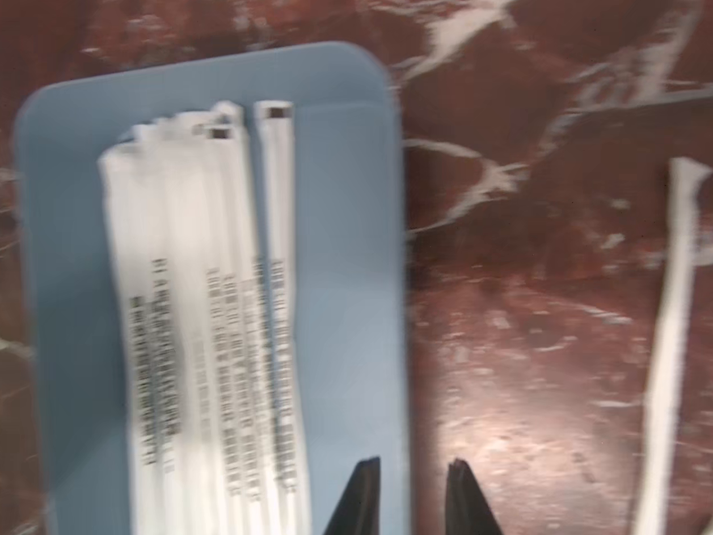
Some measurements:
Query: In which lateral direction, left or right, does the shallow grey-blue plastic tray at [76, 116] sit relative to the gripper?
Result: Left!
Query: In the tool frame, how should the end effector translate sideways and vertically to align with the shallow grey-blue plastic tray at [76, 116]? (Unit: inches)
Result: Left: 6.8 inches; up: 2.5 inches.
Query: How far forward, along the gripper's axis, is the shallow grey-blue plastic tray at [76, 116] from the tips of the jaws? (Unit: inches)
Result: Approximately 5.6 inches.
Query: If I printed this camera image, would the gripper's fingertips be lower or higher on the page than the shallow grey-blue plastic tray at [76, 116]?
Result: Lower.
